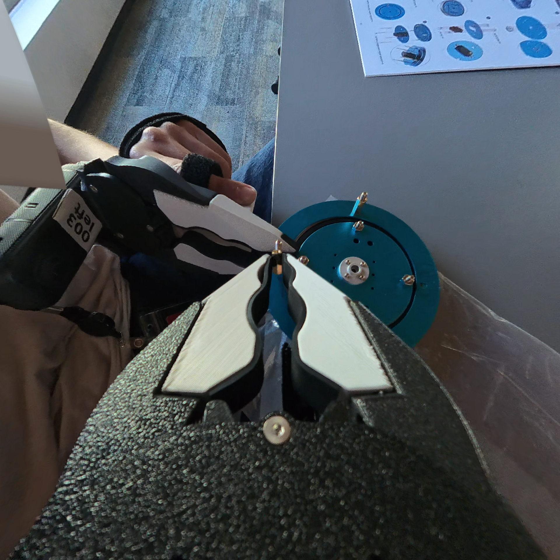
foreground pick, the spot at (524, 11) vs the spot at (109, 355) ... The spot at (109, 355)
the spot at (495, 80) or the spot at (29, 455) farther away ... The spot at (495, 80)
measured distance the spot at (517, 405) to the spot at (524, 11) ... 0.480 m
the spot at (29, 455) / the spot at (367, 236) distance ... 0.296 m
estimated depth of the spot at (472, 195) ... 0.212 m
